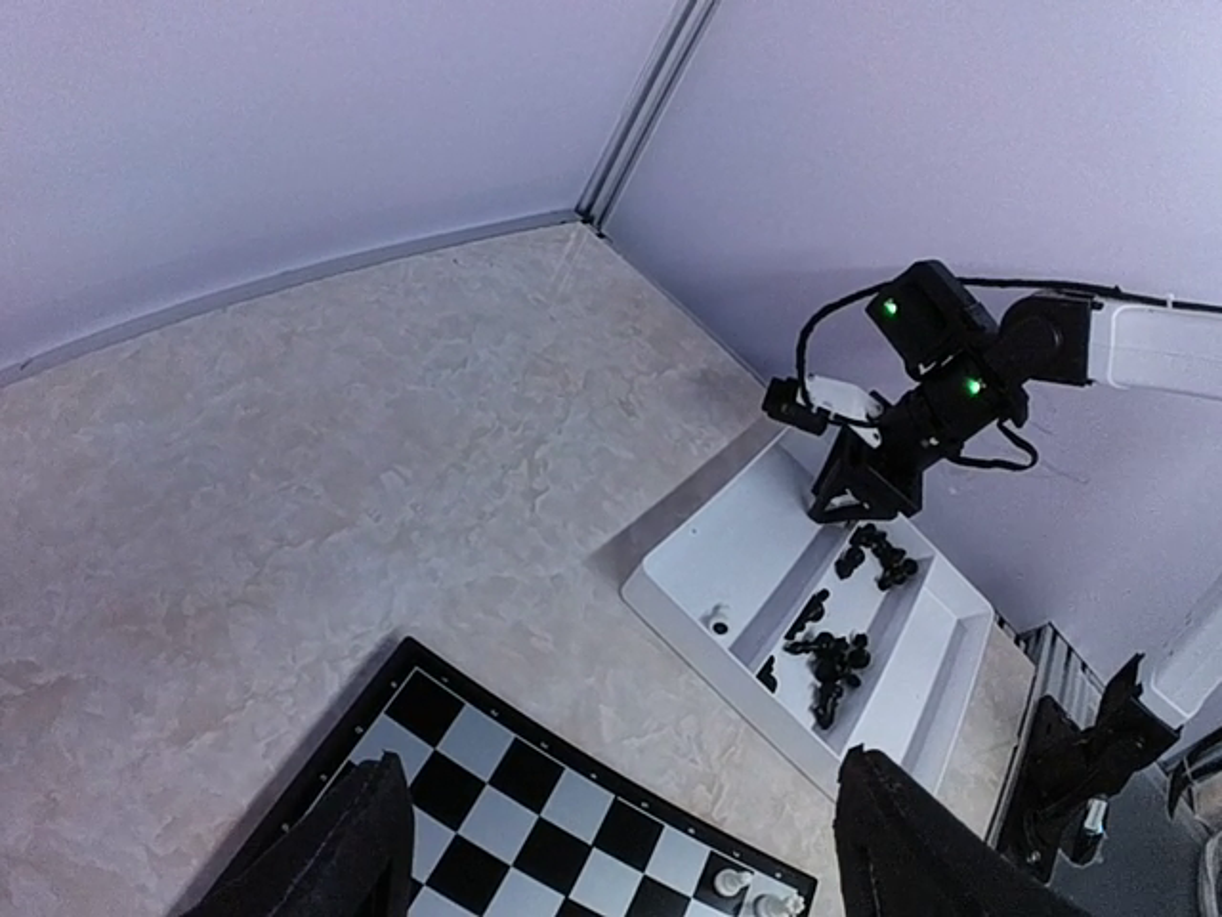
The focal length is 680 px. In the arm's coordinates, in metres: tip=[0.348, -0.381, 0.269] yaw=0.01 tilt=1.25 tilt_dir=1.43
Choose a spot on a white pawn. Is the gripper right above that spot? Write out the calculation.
White pawn: at (732, 879)
Going straight down, the gripper lands at: (405, 909)
Offset right in the picture ~ 0.173 m
Offset up in the picture ~ 0.024 m
Picture right, in the arm's axes = (cos(yaw), sin(yaw)) = (cos(0.01), sin(0.01)) = (1.000, 0.010)
Picture up, in the arm's axes = (-sin(yaw), cos(yaw)) = (-0.010, 1.000)
Move = offset right * picture right + offset up * picture up = 0.173 * (1.000, 0.010) + 0.024 * (-0.010, 1.000) = (0.173, 0.026) m
Goal = tip + move = (0.348, -0.381) + (0.173, 0.026) = (0.521, -0.355) m
Distance to move = sqrt(0.173**2 + 0.026**2) = 0.175 m
Lined up (within 0.02 m)? 0.175 >= 0.02, so no
